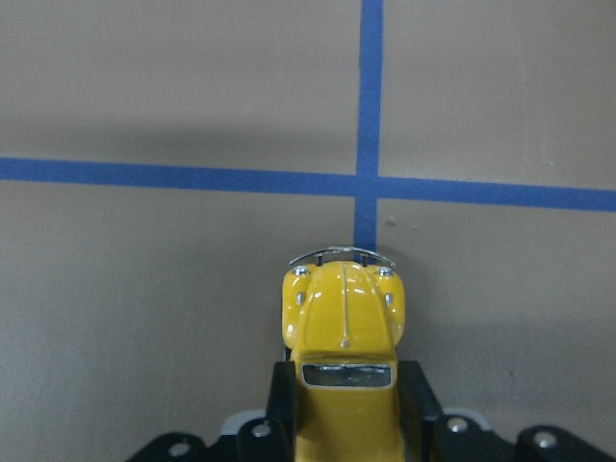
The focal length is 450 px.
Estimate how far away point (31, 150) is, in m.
0.199
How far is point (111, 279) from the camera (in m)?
0.191
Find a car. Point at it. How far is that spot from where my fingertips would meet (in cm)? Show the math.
Where the fingertips would meet: pixel (345, 392), depth ≈ 16.0 cm
Car: pixel (343, 303), depth ≈ 15.1 cm
Ahead = object depth - fingertip depth = 15.1 - 16.0 = -0.9 cm
Right of the fingertips ≈ -0.1 cm
Down from the fingertips ≈ -3.4 cm
Total distance = √(ahead² + right² + down²) = √((-0.9)² + (-0.1)² + (-3.4)²) = 3.5 cm
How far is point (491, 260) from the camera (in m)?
0.196
